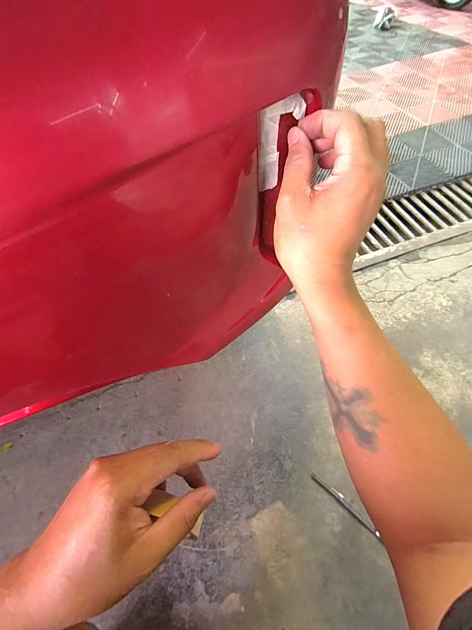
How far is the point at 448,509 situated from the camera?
20.3 cm

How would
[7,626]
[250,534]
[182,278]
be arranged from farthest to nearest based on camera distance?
[250,534] → [182,278] → [7,626]

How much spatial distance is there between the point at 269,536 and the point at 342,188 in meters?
0.653

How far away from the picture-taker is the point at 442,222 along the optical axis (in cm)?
110.4

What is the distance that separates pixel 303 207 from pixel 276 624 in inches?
27.65

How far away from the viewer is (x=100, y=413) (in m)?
0.750

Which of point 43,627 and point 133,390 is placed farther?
point 133,390

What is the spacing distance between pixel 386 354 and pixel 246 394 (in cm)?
54.8

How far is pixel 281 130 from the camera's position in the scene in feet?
0.786

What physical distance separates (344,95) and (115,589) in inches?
89.44

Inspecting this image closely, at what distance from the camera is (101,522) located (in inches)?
7.38

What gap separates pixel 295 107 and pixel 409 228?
1.071m

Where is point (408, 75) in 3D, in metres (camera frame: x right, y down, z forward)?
(1.129, -1.567, 1.850)

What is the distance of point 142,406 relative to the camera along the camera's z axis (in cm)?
75.5

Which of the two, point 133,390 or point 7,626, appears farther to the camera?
point 133,390

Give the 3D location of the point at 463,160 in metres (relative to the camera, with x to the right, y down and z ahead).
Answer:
(1.027, -0.698, 1.276)

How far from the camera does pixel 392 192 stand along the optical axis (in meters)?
1.178

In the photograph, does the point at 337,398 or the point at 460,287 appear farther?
the point at 460,287

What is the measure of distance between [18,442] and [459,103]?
8.248 ft

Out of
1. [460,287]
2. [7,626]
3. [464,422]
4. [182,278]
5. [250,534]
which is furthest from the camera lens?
[460,287]

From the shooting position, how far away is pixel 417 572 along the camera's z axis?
0.672 feet

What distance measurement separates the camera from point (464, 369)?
727 millimetres

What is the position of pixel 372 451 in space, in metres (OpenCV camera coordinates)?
(0.110, 0.111, 0.229)
